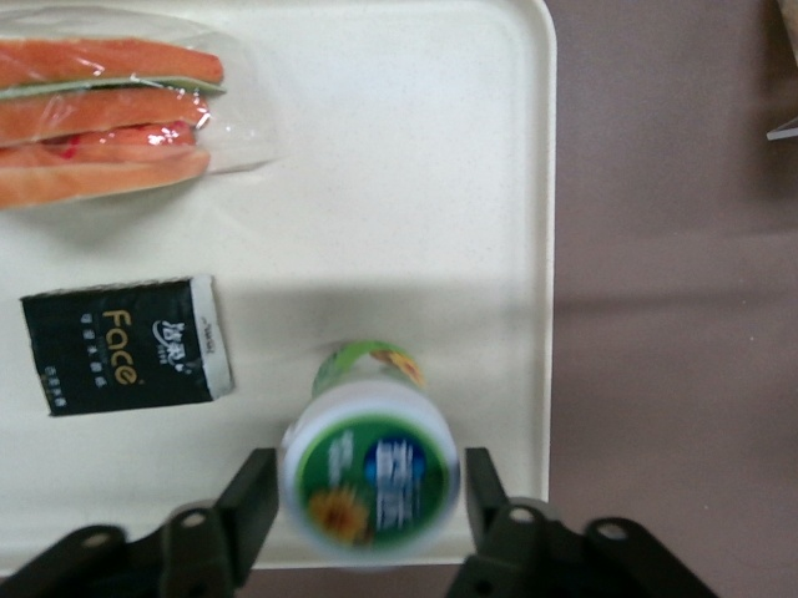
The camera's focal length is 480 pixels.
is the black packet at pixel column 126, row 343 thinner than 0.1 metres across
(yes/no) yes
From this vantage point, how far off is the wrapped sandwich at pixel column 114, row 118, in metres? 0.162
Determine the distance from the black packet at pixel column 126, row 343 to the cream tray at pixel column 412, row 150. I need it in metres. 0.146
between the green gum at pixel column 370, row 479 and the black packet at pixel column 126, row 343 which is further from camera black packet
